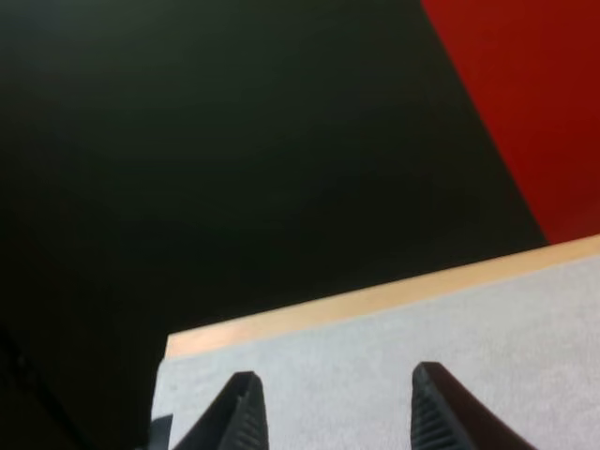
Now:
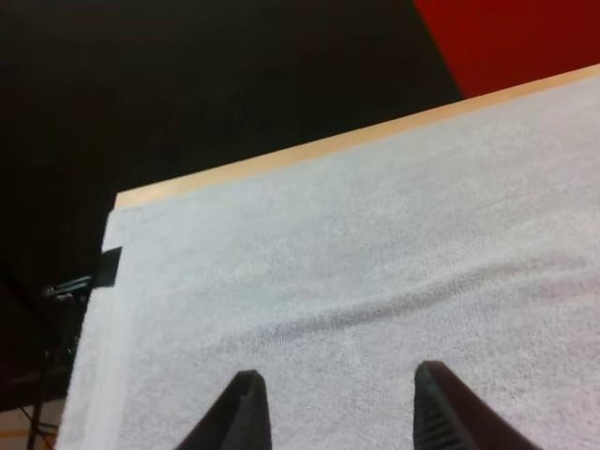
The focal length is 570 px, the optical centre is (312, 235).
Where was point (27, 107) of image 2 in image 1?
[78, 221]
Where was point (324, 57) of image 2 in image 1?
[384, 174]
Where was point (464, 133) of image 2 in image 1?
[550, 296]
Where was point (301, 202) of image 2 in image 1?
[369, 373]
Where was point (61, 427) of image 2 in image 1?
out of view
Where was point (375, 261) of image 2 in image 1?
out of view
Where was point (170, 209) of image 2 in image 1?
[224, 366]
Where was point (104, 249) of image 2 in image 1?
[153, 416]
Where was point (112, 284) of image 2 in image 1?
out of view
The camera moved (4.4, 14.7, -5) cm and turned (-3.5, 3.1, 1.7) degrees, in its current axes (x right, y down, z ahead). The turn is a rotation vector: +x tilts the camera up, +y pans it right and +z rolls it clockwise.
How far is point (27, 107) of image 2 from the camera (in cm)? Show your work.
Match in image 1: (78, 221)
Lens distortion: small
Without the rotation = (78, 221) rotated by (3.5, -3.1, -1.7) degrees = (39, 193)
Shift in y = 193 - 107 = 86 px
Pixels from centre = 193 - 235 = -42 px
Depth = (focal length * move down - pixels from centre * move ahead) / shift = (570 * 14.7 - (-42) * (-5)) / 86 = (8379 - 210) / 86 = 8169 / 86 = 95.0 cm
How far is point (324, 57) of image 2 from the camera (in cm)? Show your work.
Match in image 1: (384, 174)
Lens distortion: small
Without the rotation = (384, 174) rotated by (3.5, -3.1, -1.7) degrees = (351, 137)
Shift in y = 137 - 57 = 80 px
Pixels from centre = 137 - 235 = -98 px
Depth = (focal length * move down - pixels from centre * move ahead) / shift = (570 * 14.7 - (-98) * (-5)) / 80 = (8379 - 490) / 80 = 7889 / 80 = 98.6 cm
